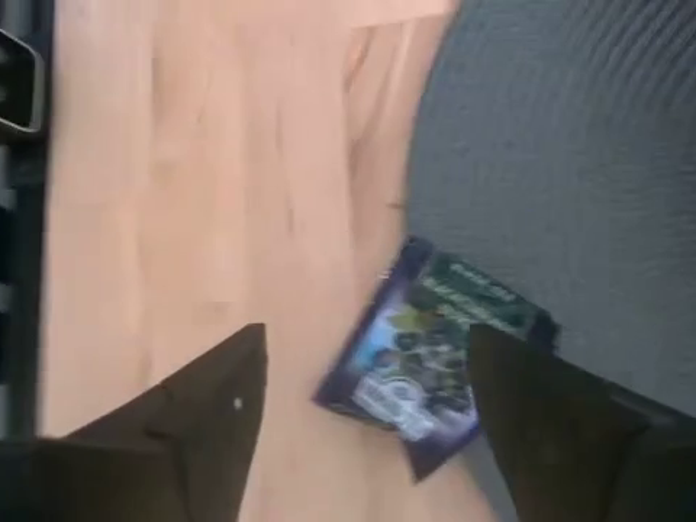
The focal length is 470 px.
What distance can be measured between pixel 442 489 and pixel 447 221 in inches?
3.95

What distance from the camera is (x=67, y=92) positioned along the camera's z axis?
227 mm

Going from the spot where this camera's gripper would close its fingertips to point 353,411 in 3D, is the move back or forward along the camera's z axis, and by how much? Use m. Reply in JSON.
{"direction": "forward", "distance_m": 0.062}

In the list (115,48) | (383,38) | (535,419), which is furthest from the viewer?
(115,48)

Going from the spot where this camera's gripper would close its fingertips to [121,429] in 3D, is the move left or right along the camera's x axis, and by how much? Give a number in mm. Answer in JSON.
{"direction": "left", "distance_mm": 34}

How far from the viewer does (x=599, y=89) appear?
180 mm

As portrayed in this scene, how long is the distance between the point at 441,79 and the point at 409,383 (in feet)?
0.40

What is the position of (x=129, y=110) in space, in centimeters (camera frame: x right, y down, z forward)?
(-10.4, -7.2, 21.9)

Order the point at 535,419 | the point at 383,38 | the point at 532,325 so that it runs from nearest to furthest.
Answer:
1. the point at 535,419
2. the point at 532,325
3. the point at 383,38

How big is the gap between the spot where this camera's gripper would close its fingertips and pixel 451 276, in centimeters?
7.4

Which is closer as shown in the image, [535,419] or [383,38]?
[535,419]

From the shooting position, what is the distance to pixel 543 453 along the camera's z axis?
3.08 inches

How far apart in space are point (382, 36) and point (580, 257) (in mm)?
120

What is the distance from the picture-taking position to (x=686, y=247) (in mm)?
168

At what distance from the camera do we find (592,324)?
0.558 ft

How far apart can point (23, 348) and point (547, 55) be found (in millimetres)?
261

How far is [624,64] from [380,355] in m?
0.14

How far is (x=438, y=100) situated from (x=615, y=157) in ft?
0.23

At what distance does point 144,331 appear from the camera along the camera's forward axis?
0.20 metres

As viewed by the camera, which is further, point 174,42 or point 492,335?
point 174,42

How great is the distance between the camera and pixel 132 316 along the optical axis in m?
0.20

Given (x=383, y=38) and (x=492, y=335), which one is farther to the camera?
(x=383, y=38)

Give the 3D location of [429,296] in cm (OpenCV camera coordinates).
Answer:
(3.0, 1.3, 17.6)

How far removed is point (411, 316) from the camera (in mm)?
177

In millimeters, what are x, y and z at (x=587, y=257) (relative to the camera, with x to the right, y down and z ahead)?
(87, -1, 173)

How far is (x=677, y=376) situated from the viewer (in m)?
0.16

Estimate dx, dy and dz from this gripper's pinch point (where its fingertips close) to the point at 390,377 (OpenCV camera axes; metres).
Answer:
(0.010, 0.023, 0.059)
